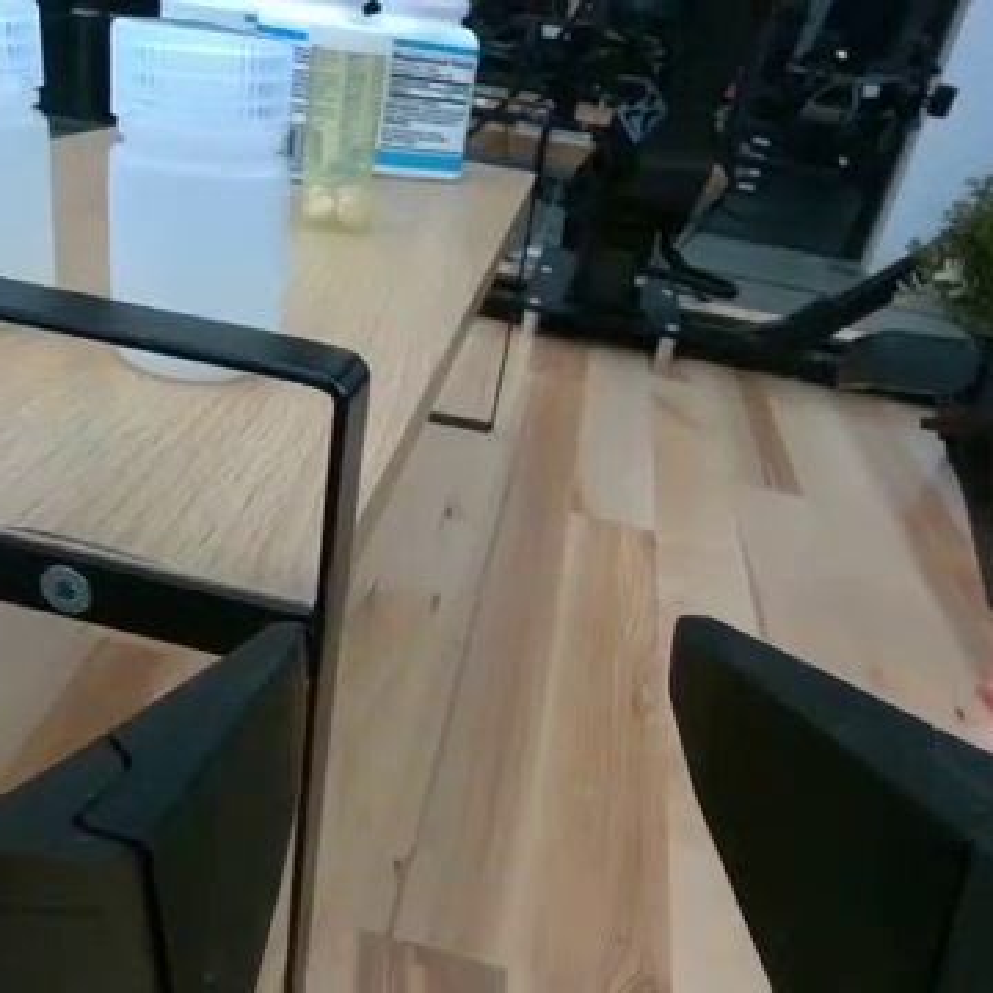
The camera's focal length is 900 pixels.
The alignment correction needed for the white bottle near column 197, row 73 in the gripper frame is 45 mm to the left and 72 mm up.
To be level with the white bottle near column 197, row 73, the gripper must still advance 65 mm.
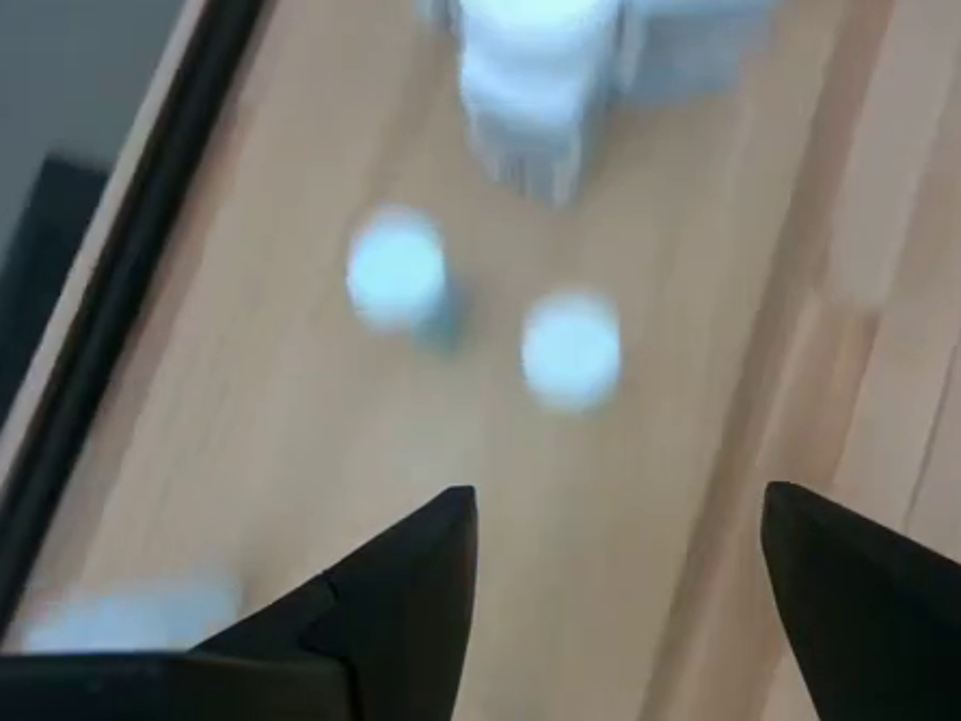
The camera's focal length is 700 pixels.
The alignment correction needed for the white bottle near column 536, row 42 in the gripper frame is 15 mm to the left and 79 mm up.
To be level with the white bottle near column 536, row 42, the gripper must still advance 97 mm.
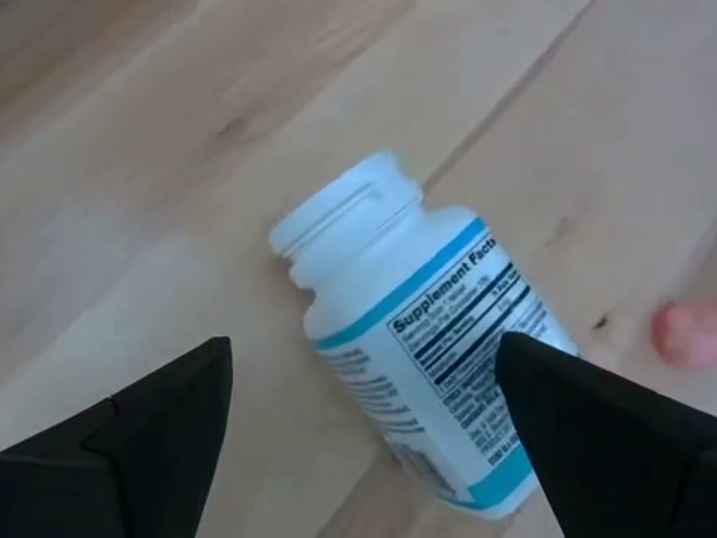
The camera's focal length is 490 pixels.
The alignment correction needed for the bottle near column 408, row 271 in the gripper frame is 8 mm to the right and 21 mm up.
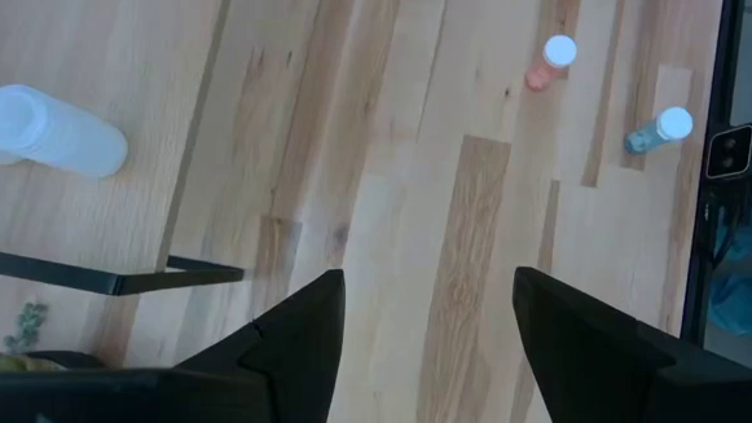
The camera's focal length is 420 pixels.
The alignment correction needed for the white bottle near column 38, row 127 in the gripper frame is 171 mm to the left and 29 mm up.
